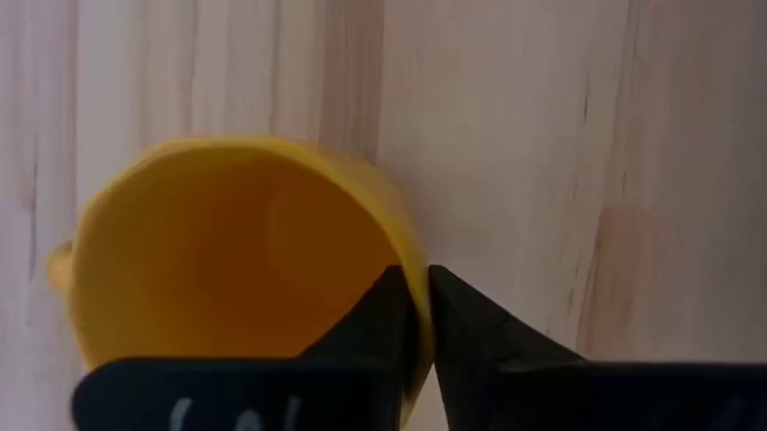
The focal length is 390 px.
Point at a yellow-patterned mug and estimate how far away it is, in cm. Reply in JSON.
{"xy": [241, 235], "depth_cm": 16.6}
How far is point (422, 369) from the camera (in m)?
0.089
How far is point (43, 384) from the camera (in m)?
0.197
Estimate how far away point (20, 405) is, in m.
0.198
